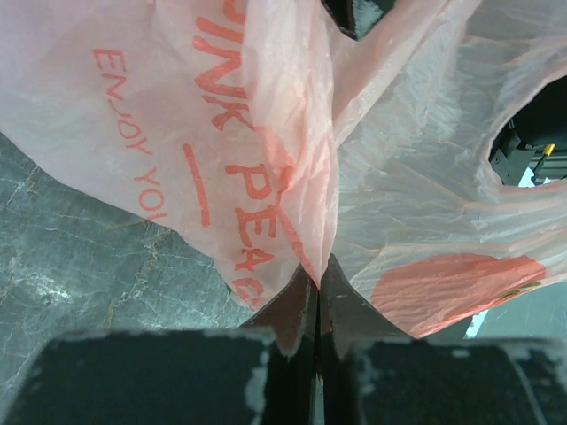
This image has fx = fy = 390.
(1) I need to know which of pixel (34, 70) and pixel (206, 324) is farther from the camera. Answer in a sentence.
Solution: That would be pixel (206, 324).
(2) Which object lies further away from the lens, pixel (175, 321) or pixel (368, 371)? Answer in a sentence.
Solution: The more distant is pixel (175, 321).
(3) Find the real distance, not the image one, between pixel (206, 324) and pixel (368, 371). Measure in inches. Tell me briefly.
Solution: About 8.1 inches, straight-line.
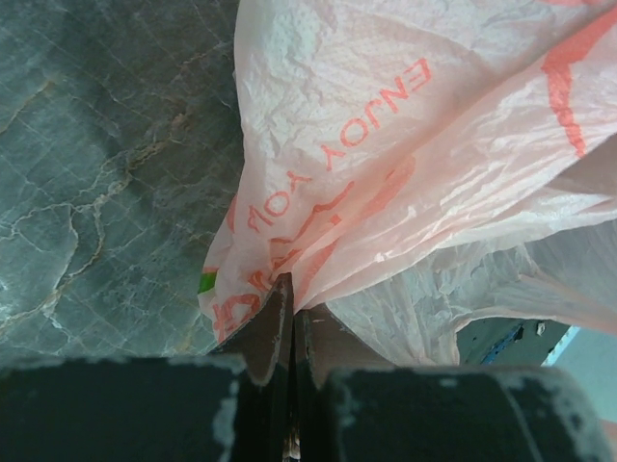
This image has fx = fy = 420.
(4) I need to know which of pixel (68, 53) and pixel (153, 334) is farther from the camera. Answer in a sentence.
Solution: That would be pixel (153, 334).
(5) Which object lies further away from the lens, pixel (101, 217) or pixel (616, 387)? Answer in a sentence.
Solution: The more distant is pixel (616, 387).
(6) Find the real distance, not the image one, between pixel (5, 351) and pixel (616, 387). Measure in inches. Tell me briefly.
Solution: About 20.0 inches, straight-line.
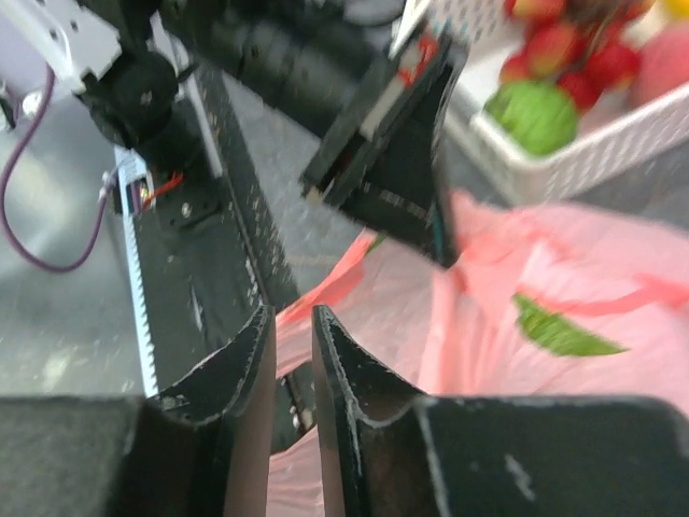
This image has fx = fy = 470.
(7) I need to know which of pixel (646, 171) and pixel (410, 129) is farther from the camera. Answer in a sentence.
Solution: That would be pixel (646, 171).
(8) Which object lies further away from the lens, pixel (451, 377) or pixel (268, 246)? Answer in a sentence.
Solution: The more distant is pixel (268, 246).
(9) Find the real distance, not the image one, between pixel (50, 353) and pixel (646, 171). Measure in inches. Tell me briefly.
Solution: About 22.3 inches, straight-line.
